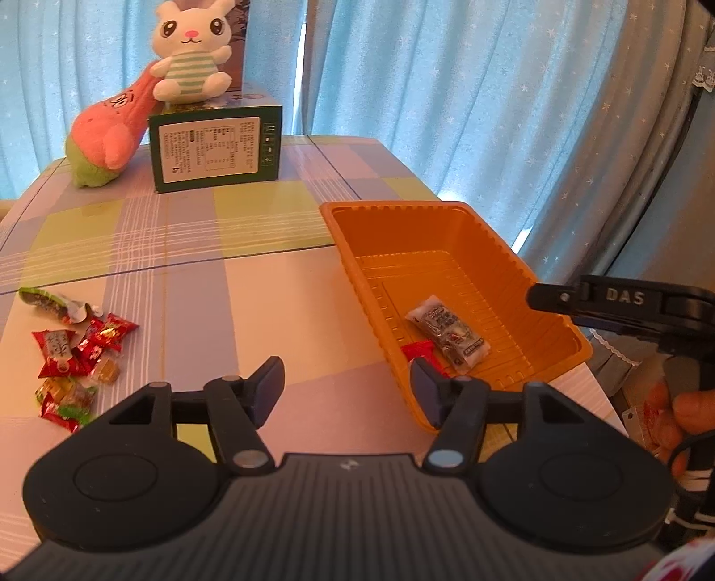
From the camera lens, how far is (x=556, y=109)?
0.714 meters

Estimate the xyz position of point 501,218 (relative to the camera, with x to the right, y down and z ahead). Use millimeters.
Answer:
(481, -203, 965)

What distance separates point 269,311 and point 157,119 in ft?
1.072

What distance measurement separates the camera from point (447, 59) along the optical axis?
0.667 m

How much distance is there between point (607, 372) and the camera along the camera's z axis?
3.310 feet

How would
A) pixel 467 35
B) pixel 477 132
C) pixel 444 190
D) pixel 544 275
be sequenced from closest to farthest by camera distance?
pixel 467 35
pixel 477 132
pixel 444 190
pixel 544 275

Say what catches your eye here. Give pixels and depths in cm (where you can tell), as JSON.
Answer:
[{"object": "orange plastic tray", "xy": [452, 228], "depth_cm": 44.5}, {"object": "red snack packet", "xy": [418, 351]}, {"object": "white rabbit plush", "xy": [192, 49], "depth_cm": 35.6}, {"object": "clear-wrapped snack", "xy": [447, 333]}, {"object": "green box", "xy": [217, 150], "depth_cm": 45.0}, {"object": "pink plush", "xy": [110, 139], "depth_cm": 39.3}]

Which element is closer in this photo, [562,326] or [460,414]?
[460,414]

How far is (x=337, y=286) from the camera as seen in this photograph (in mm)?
376

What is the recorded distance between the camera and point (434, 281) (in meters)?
0.409

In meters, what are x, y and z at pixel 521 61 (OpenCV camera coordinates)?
(0.462, -0.593, 0.663)

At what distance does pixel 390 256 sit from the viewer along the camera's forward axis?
429mm

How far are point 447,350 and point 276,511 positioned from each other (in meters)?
0.293

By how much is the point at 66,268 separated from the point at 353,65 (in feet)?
2.436

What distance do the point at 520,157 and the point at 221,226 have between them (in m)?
0.840

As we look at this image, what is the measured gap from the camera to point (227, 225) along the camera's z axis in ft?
1.375

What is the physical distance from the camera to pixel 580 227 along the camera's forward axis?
1.005 m

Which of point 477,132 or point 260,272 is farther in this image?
point 477,132
